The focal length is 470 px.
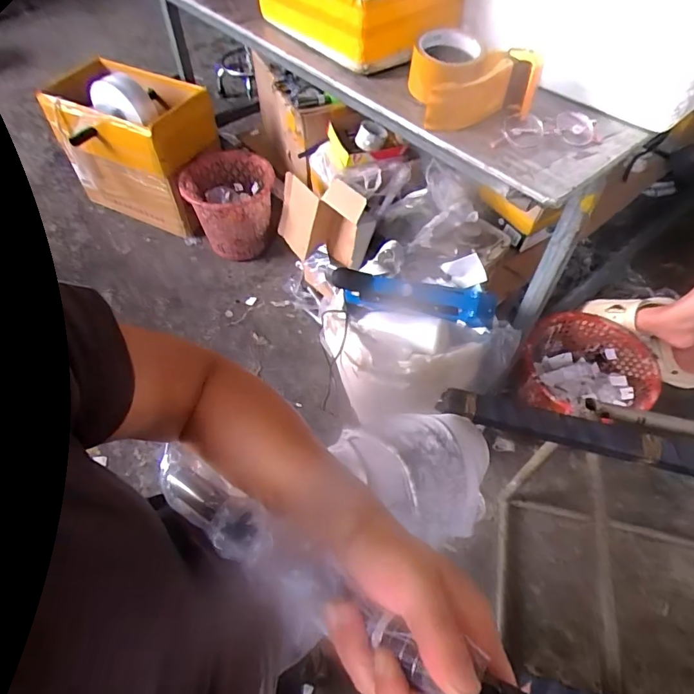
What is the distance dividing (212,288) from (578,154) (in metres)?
1.13

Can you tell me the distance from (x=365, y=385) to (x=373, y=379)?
4.4 centimetres

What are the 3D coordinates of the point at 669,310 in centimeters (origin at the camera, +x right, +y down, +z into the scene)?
(74.6, -8.4, 108.6)

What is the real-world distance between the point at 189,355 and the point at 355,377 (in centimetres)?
58.0

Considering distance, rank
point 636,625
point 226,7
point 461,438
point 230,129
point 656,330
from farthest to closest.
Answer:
point 230,129 > point 656,330 > point 636,625 > point 226,7 > point 461,438

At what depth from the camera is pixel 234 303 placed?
1450 millimetres

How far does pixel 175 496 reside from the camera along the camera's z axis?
15.33 inches

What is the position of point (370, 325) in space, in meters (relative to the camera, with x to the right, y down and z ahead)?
(0.048, -0.044, 0.966)

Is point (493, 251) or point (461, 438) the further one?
point (493, 251)

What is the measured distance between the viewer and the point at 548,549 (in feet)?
3.48

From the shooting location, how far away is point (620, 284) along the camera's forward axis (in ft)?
4.96

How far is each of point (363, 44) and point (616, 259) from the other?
1.08 metres

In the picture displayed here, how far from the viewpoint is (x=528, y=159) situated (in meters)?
0.57

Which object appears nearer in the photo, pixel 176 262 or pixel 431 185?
pixel 431 185

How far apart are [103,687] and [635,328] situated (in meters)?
1.25

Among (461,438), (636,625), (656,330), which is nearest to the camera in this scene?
(461,438)

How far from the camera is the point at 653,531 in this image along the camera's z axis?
108.1 cm

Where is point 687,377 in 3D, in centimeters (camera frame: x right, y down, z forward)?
(92.0, 8.3, 126.9)

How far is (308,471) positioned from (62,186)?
1.82 meters

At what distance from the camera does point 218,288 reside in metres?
1.46

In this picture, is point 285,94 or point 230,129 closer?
point 285,94

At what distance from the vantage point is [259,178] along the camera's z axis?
1483 millimetres

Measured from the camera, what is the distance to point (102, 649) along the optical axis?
0.744 feet
